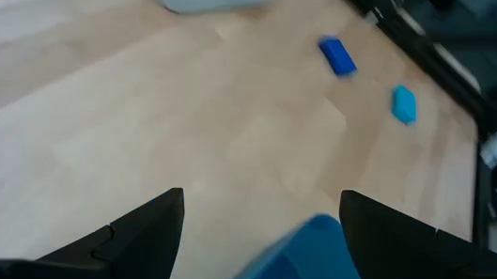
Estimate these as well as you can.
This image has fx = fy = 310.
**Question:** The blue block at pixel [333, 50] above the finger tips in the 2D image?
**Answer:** Yes.

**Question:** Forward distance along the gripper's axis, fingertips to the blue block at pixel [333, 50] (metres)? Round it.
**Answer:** Roughly 0.38m.

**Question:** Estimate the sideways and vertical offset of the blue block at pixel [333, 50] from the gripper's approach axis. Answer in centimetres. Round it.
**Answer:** 14cm to the right and 4cm up.

